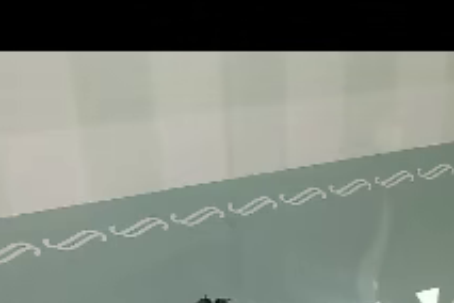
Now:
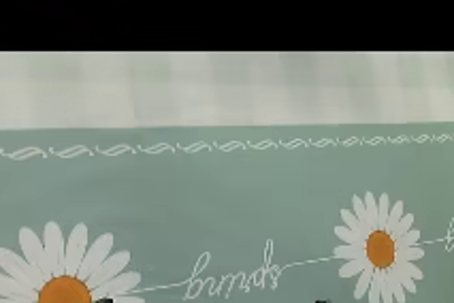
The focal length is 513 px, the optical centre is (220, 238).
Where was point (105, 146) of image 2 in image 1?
[184, 212]
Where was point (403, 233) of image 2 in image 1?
out of view
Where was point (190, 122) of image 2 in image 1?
[301, 162]
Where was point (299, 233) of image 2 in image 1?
[415, 289]
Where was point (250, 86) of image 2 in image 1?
[391, 94]
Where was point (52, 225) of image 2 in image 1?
out of view
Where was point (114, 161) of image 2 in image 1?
[195, 232]
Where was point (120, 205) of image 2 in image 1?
[200, 289]
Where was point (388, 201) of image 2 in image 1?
out of view
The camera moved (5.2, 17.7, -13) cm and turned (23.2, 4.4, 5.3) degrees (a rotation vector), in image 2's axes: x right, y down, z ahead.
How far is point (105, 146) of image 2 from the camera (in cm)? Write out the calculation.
Same point in image 1: (184, 212)
Lens distortion: small
Without the rotation = (184, 212) rotated by (-23.2, -4.4, -5.3) degrees = (148, 434)
Parallax in y = 434 − 146 = 288 px
Pixels from centre = 434 − 238 = 196 px
Depth = (focal length × move down − pixels from centre × move ahead) ÷ parallax = (513 × 17.7 − 196 × (-13)) ÷ 288 = (9080.1 − (-2548)) ÷ 288 = 11628.1 ÷ 288 = 40.4 cm
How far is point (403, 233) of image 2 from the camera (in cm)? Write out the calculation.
Same point in image 1: out of view, so can't triangulate
Depth ≈ 53.2 cm
